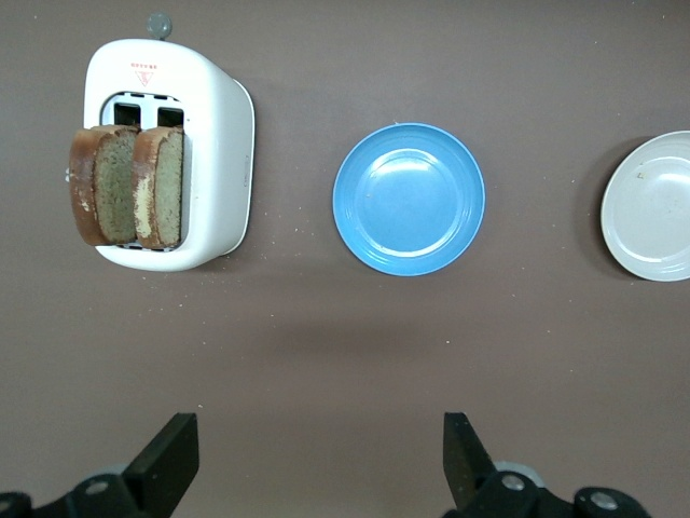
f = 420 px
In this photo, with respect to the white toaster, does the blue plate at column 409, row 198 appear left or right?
Right

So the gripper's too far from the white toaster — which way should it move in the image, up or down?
Up

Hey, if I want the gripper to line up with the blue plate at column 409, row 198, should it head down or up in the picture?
Up

